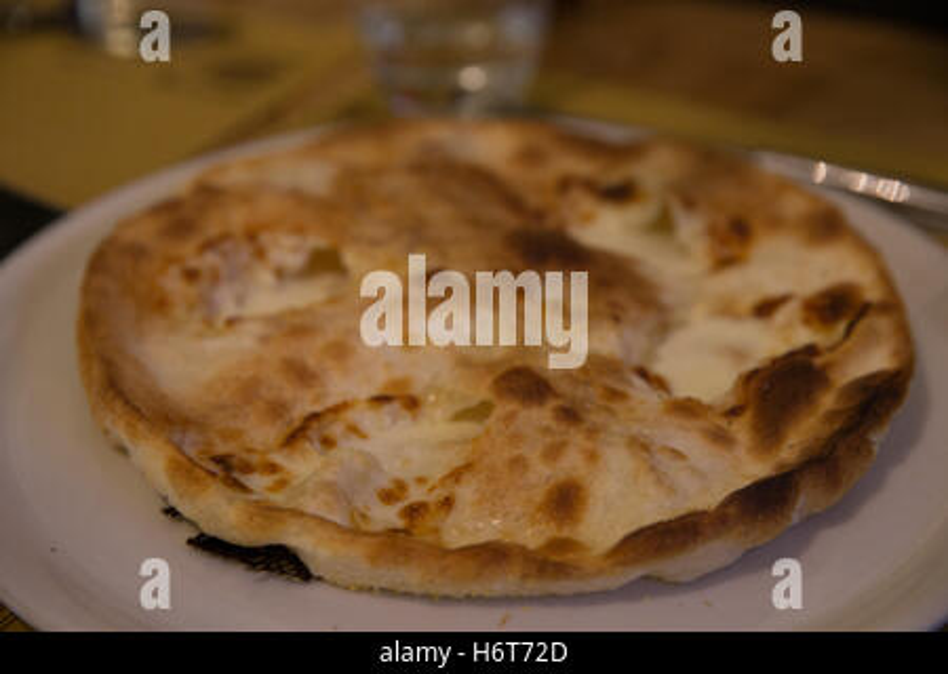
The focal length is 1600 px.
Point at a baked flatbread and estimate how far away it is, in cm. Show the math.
Location: (496, 430)
Opposite edges: (79, 342), (906, 367)
Apparent size = sqrt((906 - 79)^2 + (367 - 342)^2) = 827 px
Physical size ≈ 25.0 cm
Depth = focal length * physical size / apparent size = 1600 * 25.0 / 827 = 48.4 cm
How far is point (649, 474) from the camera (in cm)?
43.8
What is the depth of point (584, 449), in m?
0.447
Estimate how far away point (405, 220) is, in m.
0.557
